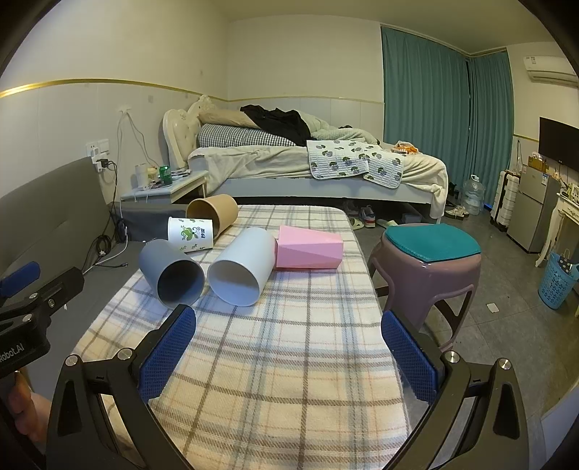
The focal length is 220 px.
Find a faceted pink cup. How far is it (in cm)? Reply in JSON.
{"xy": [308, 247], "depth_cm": 31.7}
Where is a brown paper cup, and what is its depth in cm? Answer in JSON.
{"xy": [214, 213], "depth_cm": 43.3}
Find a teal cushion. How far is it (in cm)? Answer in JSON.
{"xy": [431, 253], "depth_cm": 46.2}
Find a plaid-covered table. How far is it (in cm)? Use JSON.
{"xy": [290, 362], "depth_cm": 20.3}
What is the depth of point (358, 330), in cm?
23.7
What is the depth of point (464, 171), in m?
2.600
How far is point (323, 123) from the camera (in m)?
1.866
